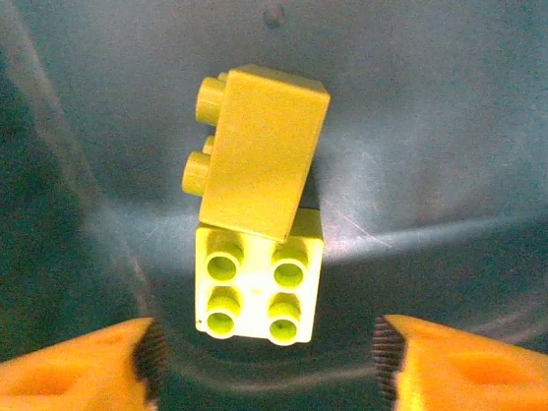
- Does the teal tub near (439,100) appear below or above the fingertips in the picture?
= above
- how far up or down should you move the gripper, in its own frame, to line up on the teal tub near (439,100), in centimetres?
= up: 5
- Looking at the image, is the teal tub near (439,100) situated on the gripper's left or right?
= right
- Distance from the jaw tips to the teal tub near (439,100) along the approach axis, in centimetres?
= 3
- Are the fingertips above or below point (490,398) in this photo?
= above
